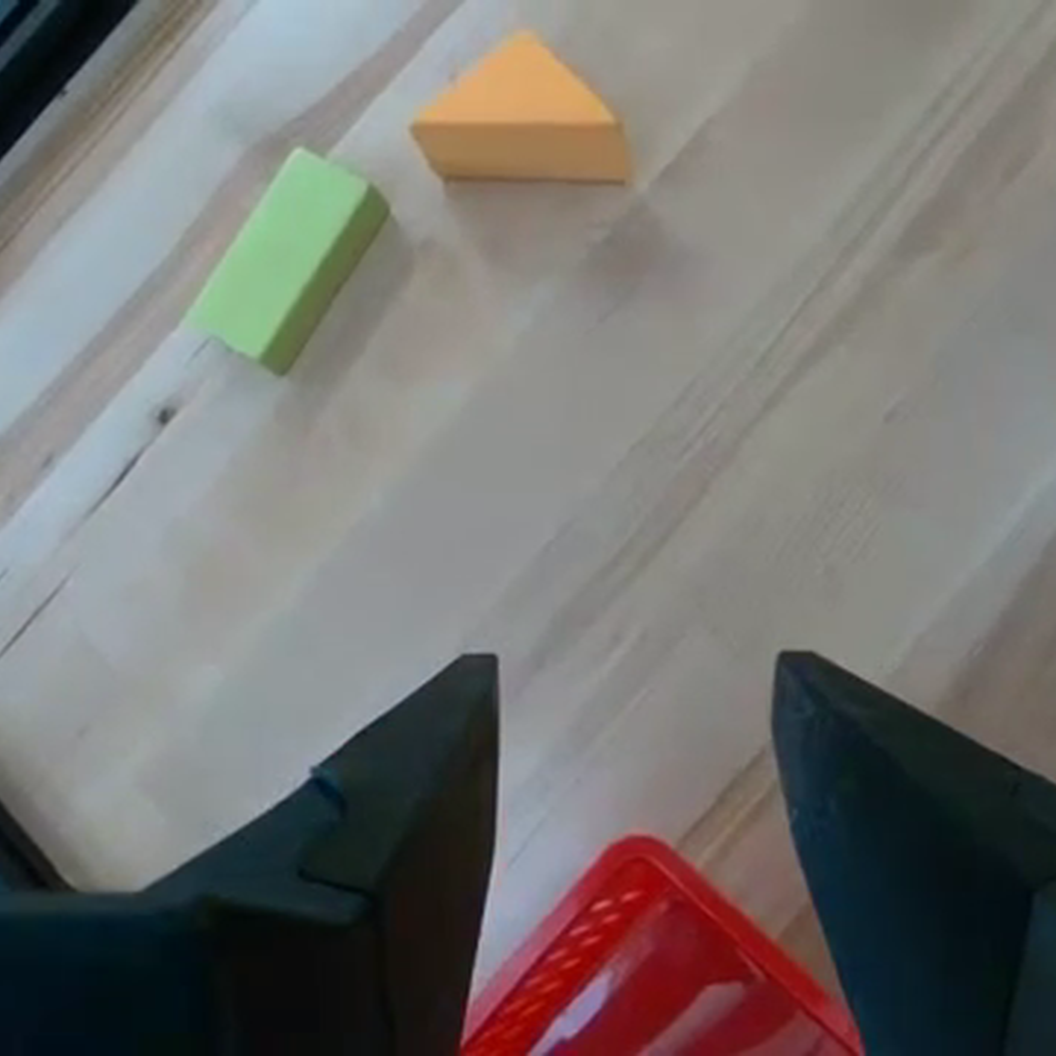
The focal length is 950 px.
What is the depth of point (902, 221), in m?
0.258
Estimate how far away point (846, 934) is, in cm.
8.6
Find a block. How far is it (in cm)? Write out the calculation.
Pixel: (324, 209)
Opposite edges: (232, 349), (347, 172)
Apparent span = sqrt((347 - 232)^2 + (349 - 172)^2) = 211 px
Physical span ≈ 6.2 cm
Distance from the camera = focal length * physical span / apparent span = 950 * 6.2 / 211 = 27.9 cm
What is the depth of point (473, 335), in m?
0.276
